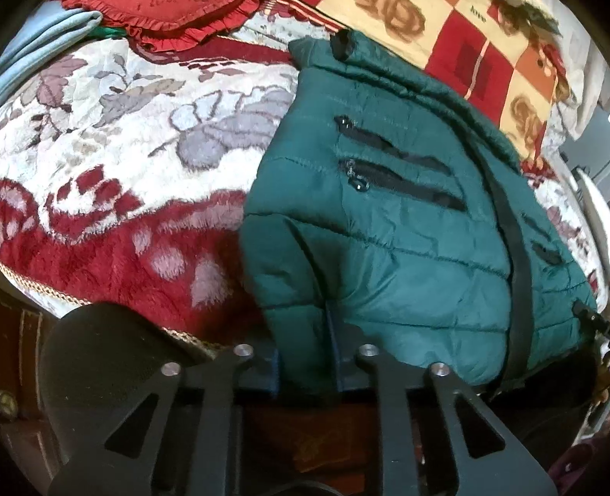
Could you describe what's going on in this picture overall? A dark green quilted garment is spread out on a plush floral cover, with the black gripper reaching in from the bottom of the view. Other fabrics lie around it, including a folded light blue one, a red piece with a ruffled edge and a patterned cloth in yellow, red and brown.
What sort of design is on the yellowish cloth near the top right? It has blocks of yellow, red and orange with brown roses on some of them.
From this vantage point, how far off is the quilted green jacket at column 404, row 244? Answer in a sentence. It's roughly 133 millimetres from the lens.
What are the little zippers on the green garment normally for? Opening and closing pockets.
